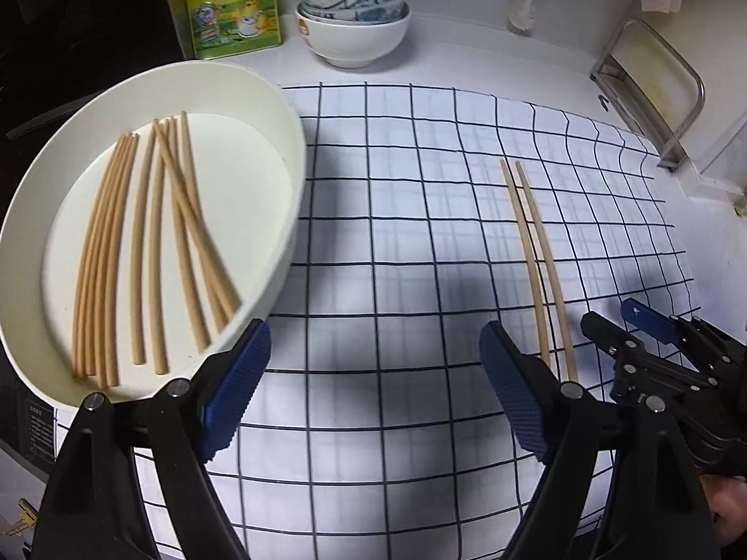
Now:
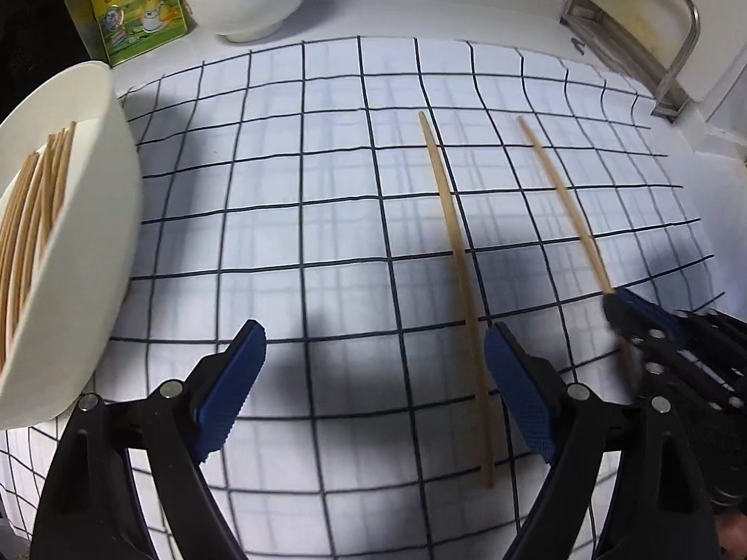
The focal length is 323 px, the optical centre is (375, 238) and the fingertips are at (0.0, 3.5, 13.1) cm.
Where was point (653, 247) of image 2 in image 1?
[647, 268]
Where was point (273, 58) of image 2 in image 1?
[386, 93]
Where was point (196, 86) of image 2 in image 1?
[317, 104]
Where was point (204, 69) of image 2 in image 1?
[323, 90]
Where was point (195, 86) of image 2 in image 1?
[315, 104]
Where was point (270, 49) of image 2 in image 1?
[384, 85]
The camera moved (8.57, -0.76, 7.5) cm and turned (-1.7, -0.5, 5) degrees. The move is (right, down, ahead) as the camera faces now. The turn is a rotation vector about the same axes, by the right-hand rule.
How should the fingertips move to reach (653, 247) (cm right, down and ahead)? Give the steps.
Same point in image 1: (647, 268)
Lens distortion: too large to triangulate
Depth by eye ≈ 18.1 cm
Right of the camera ≈ 21.5 cm
Down from the camera ≈ 0.7 cm
Offset = (right, down, depth) − fingertips = (21.5, 0.7, 18.1) − (0.0, 3.5, 13.1) = (21.5, -2.8, 5.0) cm
Between the fingers? no
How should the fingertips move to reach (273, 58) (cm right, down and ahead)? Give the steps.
Same point in image 1: (386, 93)
Lens distortion: too large to triangulate
Depth by eye ≈ 23.2 cm
Right of the camera ≈ -8.6 cm
Down from the camera ≈ -15.2 cm
Offset = (right, down, depth) − fingertips = (-8.6, -15.2, 23.2) − (0.0, 3.5, 13.1) = (-8.6, -18.7, 10.1) cm
Between the fingers? no
